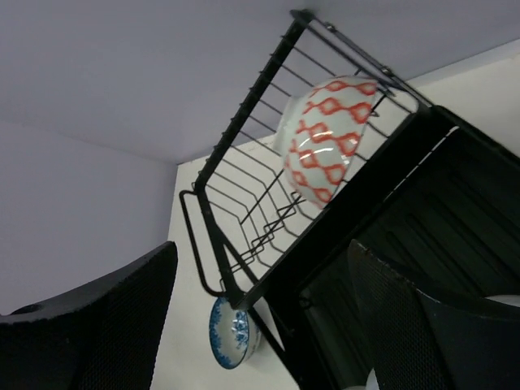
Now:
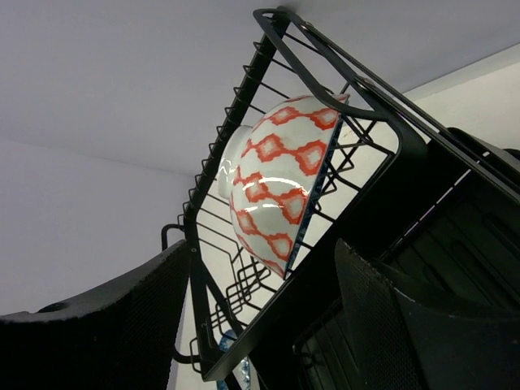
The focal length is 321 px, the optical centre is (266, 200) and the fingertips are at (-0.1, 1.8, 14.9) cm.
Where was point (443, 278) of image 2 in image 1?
[421, 222]
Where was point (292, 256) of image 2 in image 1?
[340, 183]
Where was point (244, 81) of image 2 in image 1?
[268, 65]
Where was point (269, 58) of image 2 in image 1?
[291, 46]
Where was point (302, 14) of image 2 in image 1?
[321, 16]
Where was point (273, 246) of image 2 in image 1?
[328, 175]
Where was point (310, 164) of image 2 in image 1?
[361, 116]
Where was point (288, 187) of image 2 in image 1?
[344, 131]
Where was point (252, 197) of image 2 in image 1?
[316, 140]
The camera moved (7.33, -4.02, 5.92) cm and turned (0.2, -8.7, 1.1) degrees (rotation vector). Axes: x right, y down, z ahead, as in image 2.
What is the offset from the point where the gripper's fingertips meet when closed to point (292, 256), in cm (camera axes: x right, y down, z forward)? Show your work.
In image 1: (340, 183)
Lens distortion: small
With the camera's turn undone = (340, 183) rotated by (-0.2, 8.7, -1.1) degrees = (393, 181)
Parallax in x = 393 - 292 = 101 px
Pixels from centre = 393 - 266 = 127 px
Depth = (focal length × move right - pixels from centre × move ahead) / parallax = (321 × 7.33 - 127 × 5.92) / 101 = (2352.93 - 751.84) / 101 = 1601.09 / 101 = 15.9 cm
Right of the camera = (x - centre x) × depth / focal length = (292 - 266) × 15.9 / 321 = 1.3 cm
Down from the camera = (y - centre y) × depth / focal length = (256 - 200) × 15.9 / 321 = 2.8 cm
From the fingertips = (right, down, depth) - fingertips = (1.3, 2.8, 15.9) - (-0.1, 1.8, 14.9) = (1.4, 1.0, 1.0) cm
Between the fingers? maybe
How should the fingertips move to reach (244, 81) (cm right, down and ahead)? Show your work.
In image 1: (268, 65)
Lens distortion: small
With the camera's turn undone = (268, 65) rotated by (-0.2, 8.7, -1.1) degrees = (314, 64)
Parallax in x = 314 - 244 = 70 px
Pixels from centre = 314 - 266 = 48 px
Depth = (focal length × move right - pixels from centre × move ahead) / parallax = (321 × 7.33 - 48 × 5.92) / 70 = (2352.93 - 284.16) / 70 = 2068.77 / 70 = 29.6 cm
Right of the camera = (x - centre x) × depth / focal length = (244 - 266) × 29.6 / 321 = -2.0 cm
Down from the camera = (y - centre y) × depth / focal length = (81 - 200) × 29.6 / 321 = -11.0 cm
From the fingertips = (right, down, depth) - fingertips = (-2.0, -11.0, 29.6) - (-0.1, 1.8, 14.9) = (-1.9, -12.8, 14.7) cm
Between the fingers? no
